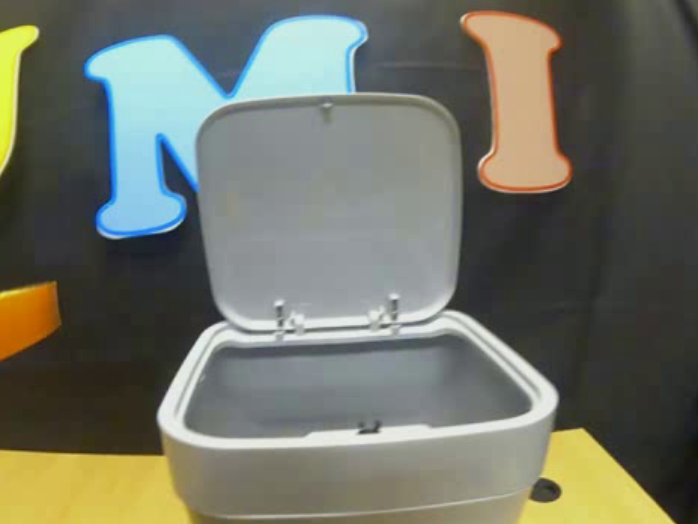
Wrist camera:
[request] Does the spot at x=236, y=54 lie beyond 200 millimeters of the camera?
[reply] yes
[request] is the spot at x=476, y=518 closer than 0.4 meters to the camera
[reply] yes
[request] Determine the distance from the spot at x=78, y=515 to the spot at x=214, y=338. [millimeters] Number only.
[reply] 363
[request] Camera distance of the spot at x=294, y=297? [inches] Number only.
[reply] 14.1
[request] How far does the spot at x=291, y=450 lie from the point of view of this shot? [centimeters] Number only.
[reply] 17.2
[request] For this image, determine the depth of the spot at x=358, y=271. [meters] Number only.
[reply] 0.360
